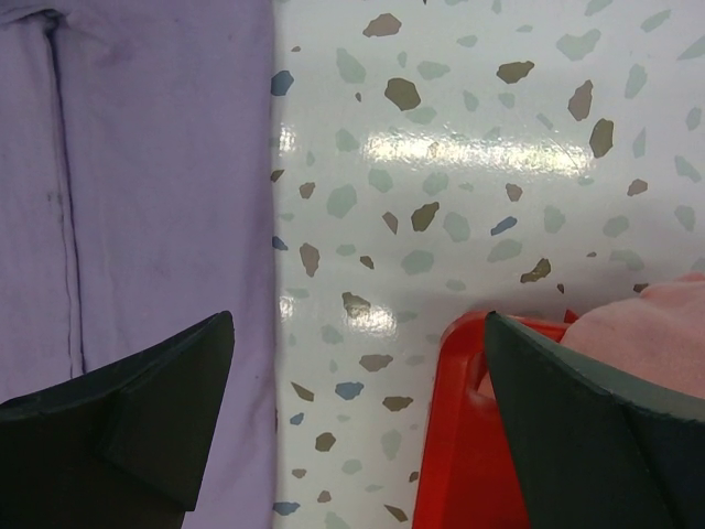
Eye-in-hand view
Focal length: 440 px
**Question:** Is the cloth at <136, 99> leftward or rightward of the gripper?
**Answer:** left

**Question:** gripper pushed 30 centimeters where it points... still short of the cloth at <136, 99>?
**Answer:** Nope.

